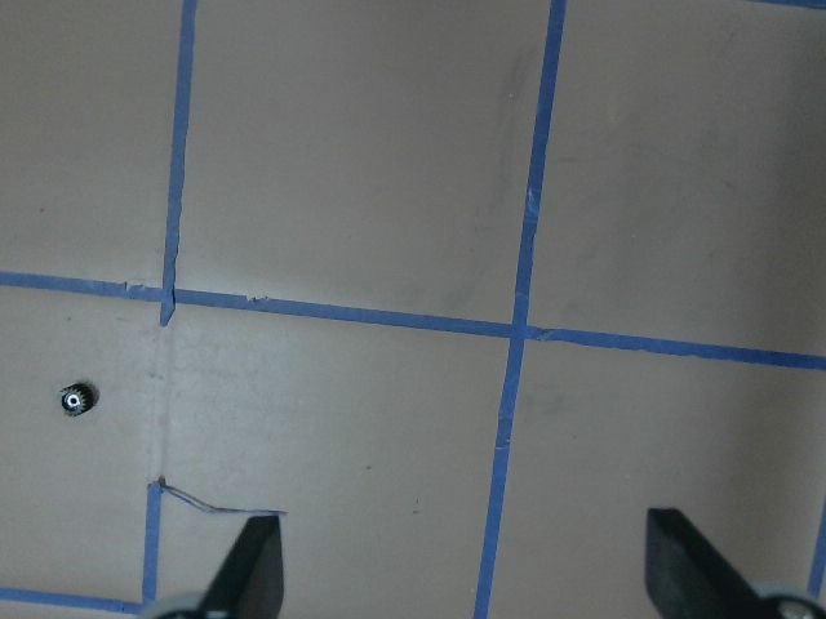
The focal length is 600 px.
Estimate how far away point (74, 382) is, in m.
0.430
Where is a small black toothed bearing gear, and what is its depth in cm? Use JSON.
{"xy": [79, 399], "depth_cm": 42.4}
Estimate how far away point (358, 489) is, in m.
0.434
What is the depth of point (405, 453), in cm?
43.1
